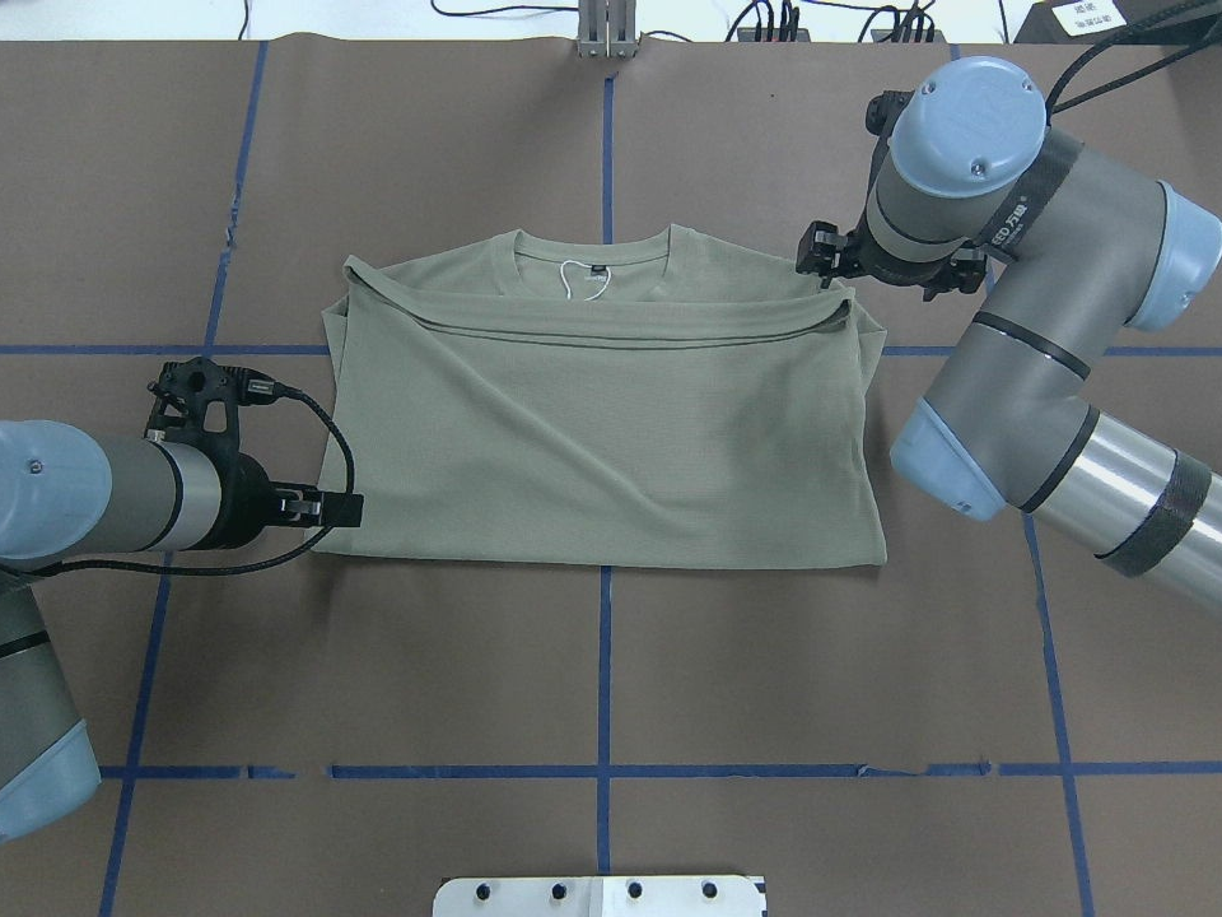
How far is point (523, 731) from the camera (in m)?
0.767
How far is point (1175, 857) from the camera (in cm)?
73.9
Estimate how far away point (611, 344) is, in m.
0.892
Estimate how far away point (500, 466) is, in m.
0.833
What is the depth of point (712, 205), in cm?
97.1
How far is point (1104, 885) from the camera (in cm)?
73.3
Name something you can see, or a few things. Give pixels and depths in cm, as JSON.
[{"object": "aluminium clamp post", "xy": [606, 27], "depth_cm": 99.0}]
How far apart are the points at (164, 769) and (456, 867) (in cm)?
26.5
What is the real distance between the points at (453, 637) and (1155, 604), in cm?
63.9
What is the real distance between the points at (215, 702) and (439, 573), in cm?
21.7
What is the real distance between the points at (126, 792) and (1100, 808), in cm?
81.8
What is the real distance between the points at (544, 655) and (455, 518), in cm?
15.1
